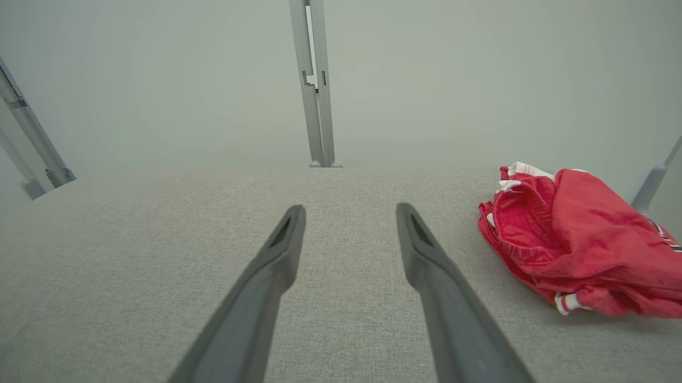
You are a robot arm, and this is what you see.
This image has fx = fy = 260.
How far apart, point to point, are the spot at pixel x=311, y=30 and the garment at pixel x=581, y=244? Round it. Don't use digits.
sixty-seven centimetres
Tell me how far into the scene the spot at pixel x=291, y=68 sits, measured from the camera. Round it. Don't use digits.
sixty-nine centimetres
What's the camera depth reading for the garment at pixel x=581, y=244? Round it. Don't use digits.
twenty centimetres
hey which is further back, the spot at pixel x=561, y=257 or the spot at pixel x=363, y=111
the spot at pixel x=363, y=111
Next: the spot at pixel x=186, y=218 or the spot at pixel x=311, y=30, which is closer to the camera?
the spot at pixel x=186, y=218
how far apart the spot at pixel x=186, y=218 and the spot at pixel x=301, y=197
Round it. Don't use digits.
seventeen centimetres
